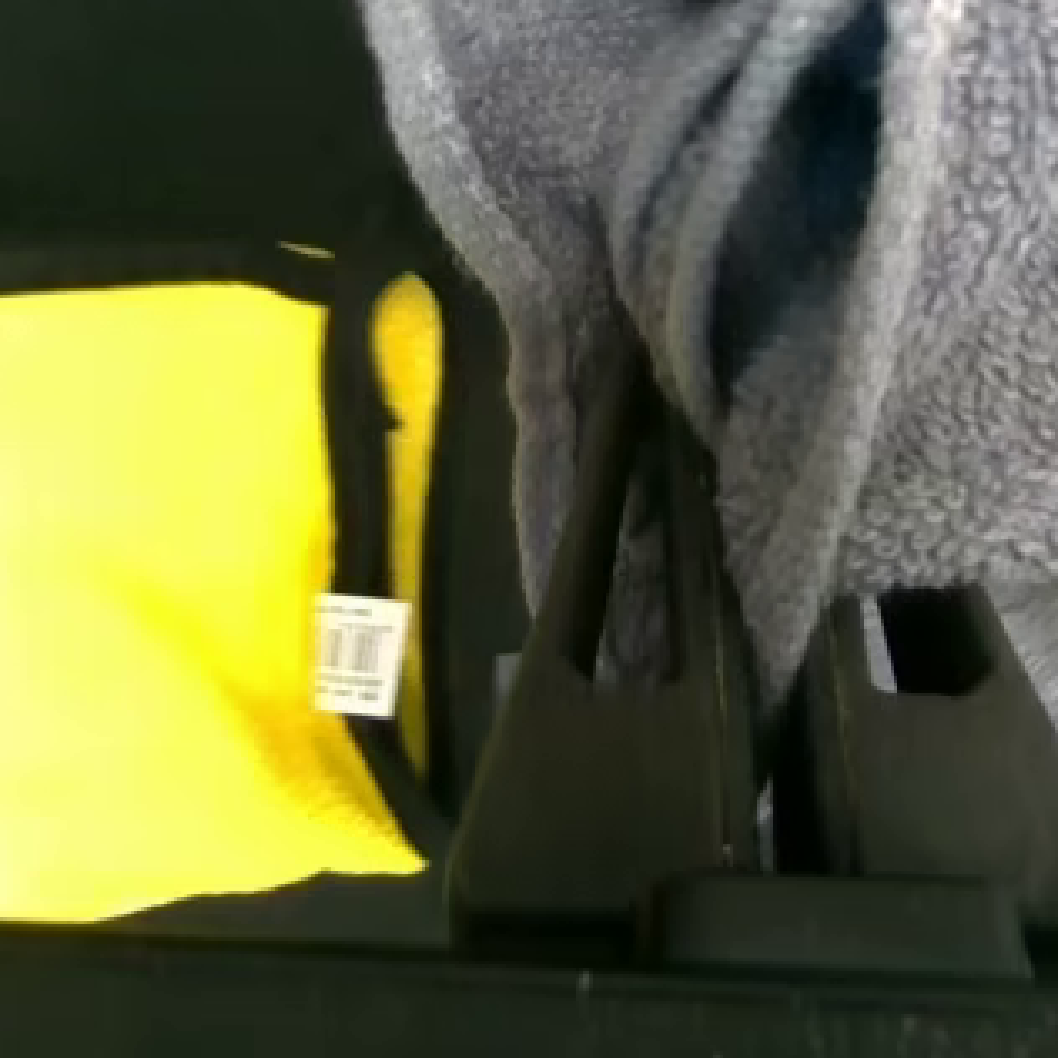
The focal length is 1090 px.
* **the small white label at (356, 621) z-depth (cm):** 22
